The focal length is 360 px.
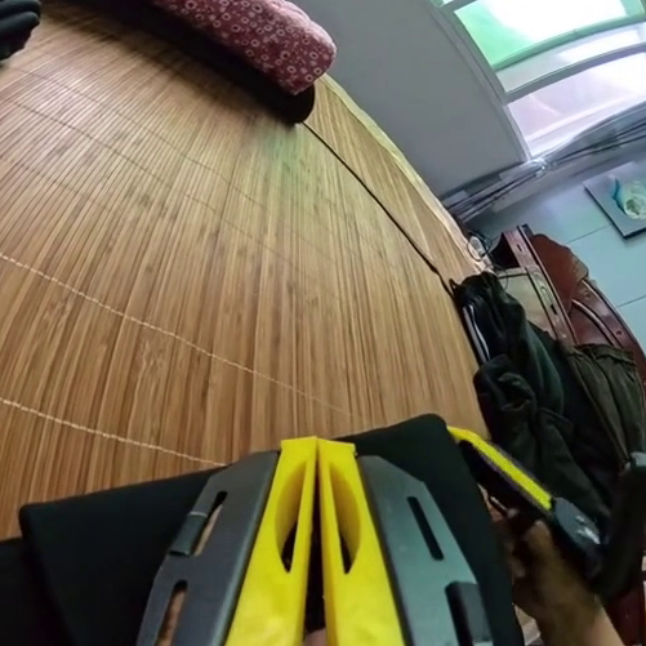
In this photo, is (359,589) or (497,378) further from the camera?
(497,378)

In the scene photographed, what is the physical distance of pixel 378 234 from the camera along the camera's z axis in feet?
2.111

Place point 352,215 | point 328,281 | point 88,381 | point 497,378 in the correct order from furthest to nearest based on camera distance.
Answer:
1. point 497,378
2. point 352,215
3. point 328,281
4. point 88,381

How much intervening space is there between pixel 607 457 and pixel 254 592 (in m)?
1.100

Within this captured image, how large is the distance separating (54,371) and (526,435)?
33.17 inches

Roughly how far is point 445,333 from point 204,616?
703 mm

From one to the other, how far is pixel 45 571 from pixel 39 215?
0.652ft

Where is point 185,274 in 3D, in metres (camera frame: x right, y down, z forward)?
(-0.092, -0.037, 0.244)

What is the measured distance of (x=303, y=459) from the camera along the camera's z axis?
0.107m

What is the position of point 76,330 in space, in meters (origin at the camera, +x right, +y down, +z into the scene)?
(-0.125, -0.005, 0.164)

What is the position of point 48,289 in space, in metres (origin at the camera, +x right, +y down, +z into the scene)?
(-0.141, -0.029, 0.163)

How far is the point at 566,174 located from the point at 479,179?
0.717 meters

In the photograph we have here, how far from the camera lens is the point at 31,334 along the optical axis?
0.144 meters

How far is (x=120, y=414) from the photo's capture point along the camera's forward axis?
15.8 cm

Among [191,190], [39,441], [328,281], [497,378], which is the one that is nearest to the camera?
[39,441]

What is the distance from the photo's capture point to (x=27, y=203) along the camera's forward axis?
0.578 ft

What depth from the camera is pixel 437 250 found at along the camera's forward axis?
1.068 metres

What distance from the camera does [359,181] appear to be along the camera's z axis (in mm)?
739

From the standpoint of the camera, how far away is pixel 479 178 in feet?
8.693

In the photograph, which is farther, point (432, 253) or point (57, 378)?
point (432, 253)

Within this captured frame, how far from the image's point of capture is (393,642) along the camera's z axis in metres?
0.049

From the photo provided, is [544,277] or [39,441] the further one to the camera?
[544,277]

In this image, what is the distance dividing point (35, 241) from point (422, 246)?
82.6cm
